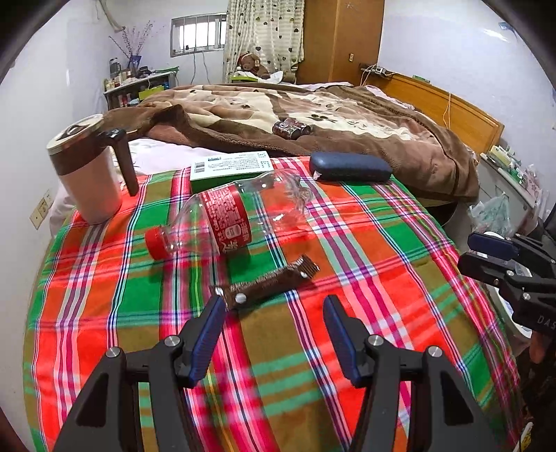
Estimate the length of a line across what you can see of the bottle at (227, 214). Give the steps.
Actual size: about 5.5 cm
Endpoints: (220, 186), (237, 248)
Size in pixels = sqrt((237 - 220)^2 + (248 - 186)^2) = 64 px
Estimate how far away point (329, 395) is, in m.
0.119
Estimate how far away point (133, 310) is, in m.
0.146
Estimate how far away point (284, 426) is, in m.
0.104
